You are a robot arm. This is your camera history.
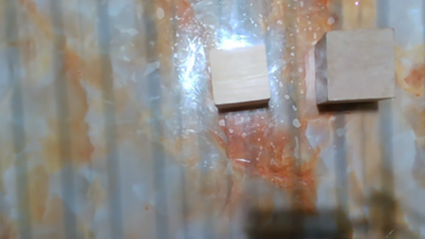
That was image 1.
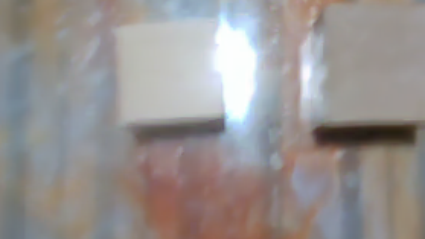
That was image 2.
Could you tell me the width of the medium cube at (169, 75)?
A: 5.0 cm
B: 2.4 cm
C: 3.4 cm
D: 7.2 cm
A: 5.0 cm

